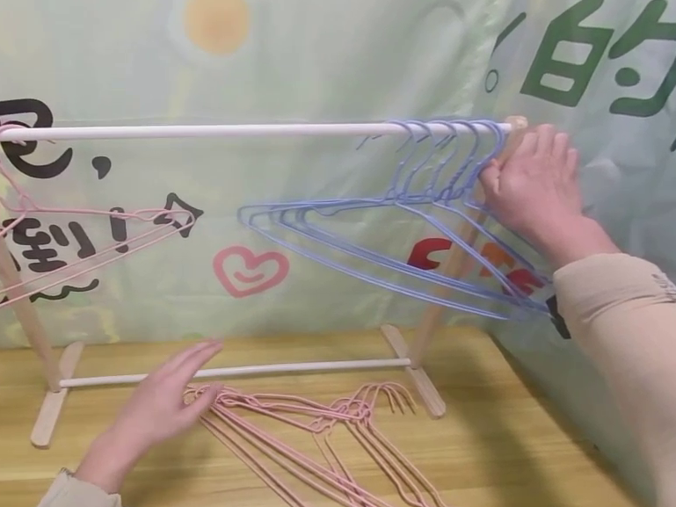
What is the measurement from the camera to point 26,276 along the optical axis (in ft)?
1.754

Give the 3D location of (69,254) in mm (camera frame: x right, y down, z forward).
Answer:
(-386, 1, 532)

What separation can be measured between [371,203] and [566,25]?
29.5 centimetres

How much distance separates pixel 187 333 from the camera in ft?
2.462

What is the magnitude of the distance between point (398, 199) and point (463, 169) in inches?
3.03

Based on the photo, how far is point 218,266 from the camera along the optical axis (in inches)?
25.41

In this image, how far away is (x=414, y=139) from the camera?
0.481 m

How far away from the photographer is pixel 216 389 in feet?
1.505

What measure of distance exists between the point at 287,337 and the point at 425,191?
432 mm

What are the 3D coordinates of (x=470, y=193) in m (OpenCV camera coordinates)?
(0.151, -0.078, 0.538)

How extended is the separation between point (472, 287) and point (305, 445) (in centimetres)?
33.6

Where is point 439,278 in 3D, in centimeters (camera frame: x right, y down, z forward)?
(13.4, 3.9, 60.7)

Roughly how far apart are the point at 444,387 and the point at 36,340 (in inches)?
25.30

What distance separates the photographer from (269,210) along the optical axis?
0.605m

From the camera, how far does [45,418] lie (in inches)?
21.01

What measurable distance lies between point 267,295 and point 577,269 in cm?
44.8

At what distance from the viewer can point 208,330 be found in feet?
2.446

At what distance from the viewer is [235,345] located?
79.4 cm
